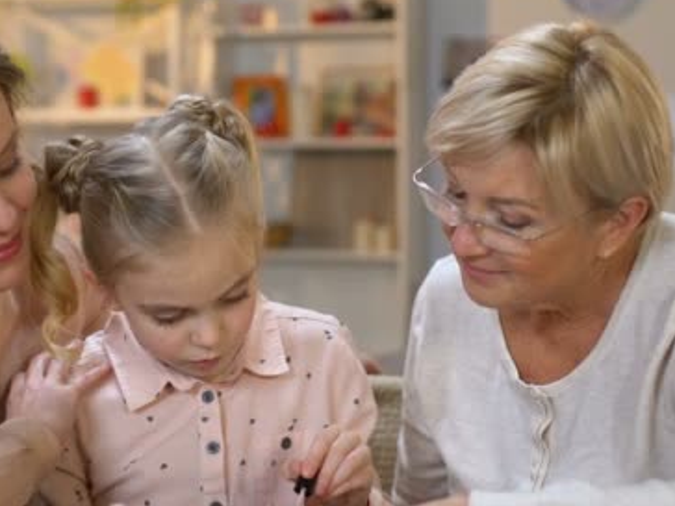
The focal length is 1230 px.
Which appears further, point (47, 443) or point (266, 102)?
point (266, 102)

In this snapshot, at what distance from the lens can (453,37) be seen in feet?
16.6

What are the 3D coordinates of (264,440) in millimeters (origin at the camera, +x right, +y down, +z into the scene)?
(-90, 230, 1506)

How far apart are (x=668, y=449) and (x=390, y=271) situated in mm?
3523

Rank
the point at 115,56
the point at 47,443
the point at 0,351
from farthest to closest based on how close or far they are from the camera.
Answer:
the point at 115,56
the point at 0,351
the point at 47,443

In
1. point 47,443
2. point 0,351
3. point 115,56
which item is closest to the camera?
point 47,443

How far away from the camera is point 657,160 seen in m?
1.29

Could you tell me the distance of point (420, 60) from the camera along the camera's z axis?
500cm

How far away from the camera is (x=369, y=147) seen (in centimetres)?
468

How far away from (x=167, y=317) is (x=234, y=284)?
0.08 metres

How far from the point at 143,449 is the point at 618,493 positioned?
2.04 ft

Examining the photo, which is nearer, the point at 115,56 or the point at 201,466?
the point at 201,466

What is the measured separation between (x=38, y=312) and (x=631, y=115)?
2.58 ft

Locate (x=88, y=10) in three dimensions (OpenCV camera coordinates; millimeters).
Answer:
(-1007, -981, 4925)

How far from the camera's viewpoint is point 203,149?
1408 millimetres

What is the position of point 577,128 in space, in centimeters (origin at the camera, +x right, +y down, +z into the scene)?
(24, -13, 126)

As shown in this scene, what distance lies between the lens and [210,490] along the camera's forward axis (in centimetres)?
148

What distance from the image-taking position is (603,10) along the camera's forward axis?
4210mm

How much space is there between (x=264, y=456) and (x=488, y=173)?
0.47 meters

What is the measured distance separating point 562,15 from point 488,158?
313 centimetres

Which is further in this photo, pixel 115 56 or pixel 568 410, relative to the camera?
pixel 115 56

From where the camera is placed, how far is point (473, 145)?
4.18 ft

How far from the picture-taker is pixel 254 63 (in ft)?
16.3
